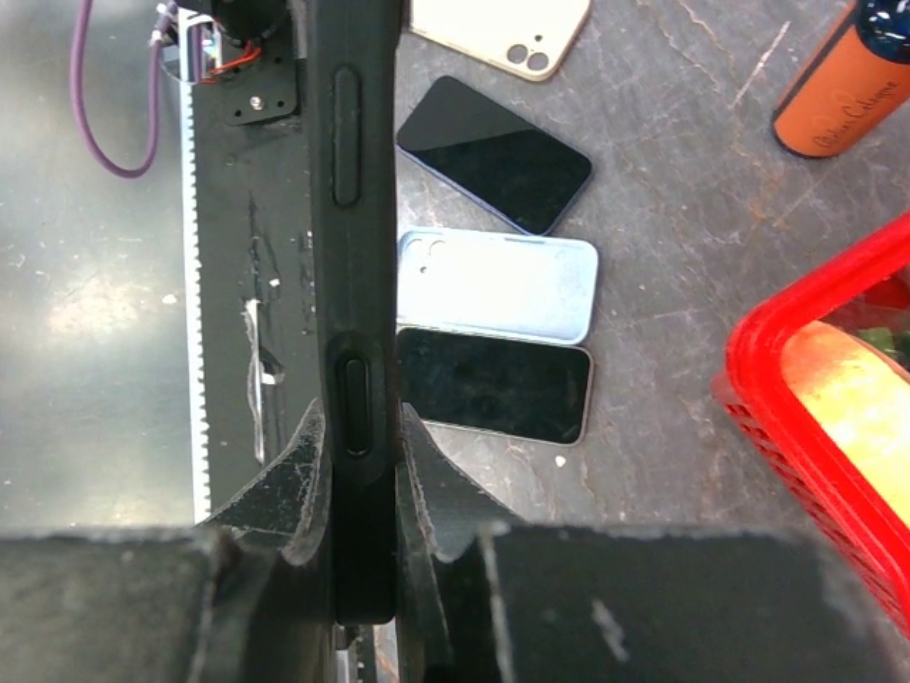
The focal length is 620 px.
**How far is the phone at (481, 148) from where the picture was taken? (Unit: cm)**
I'd say 46.9 centimeters.

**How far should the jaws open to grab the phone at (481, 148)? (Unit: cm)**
It measures about 6.9 centimeters.

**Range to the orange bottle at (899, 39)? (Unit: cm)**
The depth is 28.5 centimeters.

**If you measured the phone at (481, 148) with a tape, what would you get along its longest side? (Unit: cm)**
Somewhere around 14.4 centimeters.

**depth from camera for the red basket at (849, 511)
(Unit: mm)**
188 millimeters from the camera.

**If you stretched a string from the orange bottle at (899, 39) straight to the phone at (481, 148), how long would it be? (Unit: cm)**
roughly 24.7 centimeters

